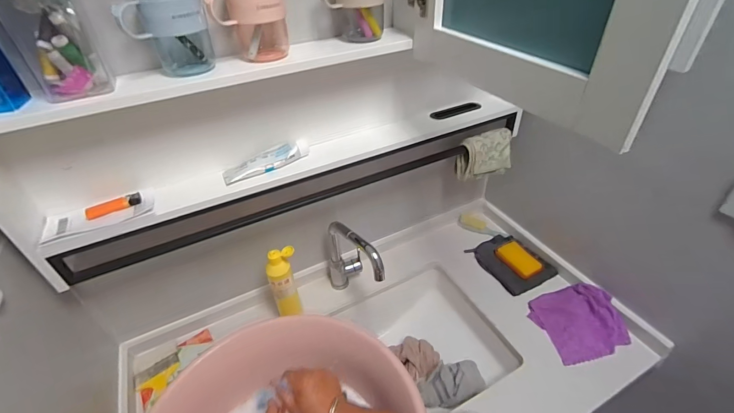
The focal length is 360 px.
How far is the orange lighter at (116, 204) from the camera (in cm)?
60.3
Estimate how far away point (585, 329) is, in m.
0.80
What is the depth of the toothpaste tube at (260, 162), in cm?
68.1
